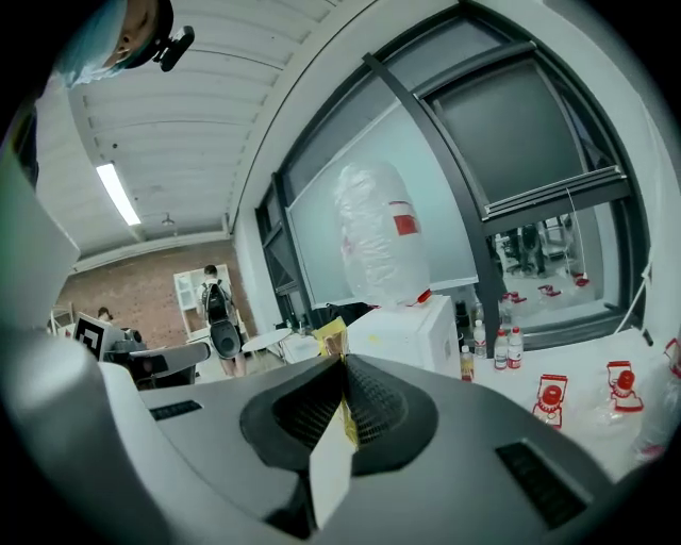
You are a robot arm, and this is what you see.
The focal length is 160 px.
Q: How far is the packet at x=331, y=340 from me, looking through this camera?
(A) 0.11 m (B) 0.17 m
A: A
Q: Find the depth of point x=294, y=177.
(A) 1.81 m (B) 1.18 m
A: A
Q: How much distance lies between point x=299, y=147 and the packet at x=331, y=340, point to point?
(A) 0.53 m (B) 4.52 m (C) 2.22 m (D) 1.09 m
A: C
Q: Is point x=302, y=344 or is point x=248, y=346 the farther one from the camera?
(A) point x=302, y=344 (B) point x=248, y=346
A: A
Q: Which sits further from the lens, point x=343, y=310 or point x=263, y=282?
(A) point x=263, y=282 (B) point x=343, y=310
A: A
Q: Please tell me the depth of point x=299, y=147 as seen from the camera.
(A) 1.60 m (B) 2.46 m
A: A
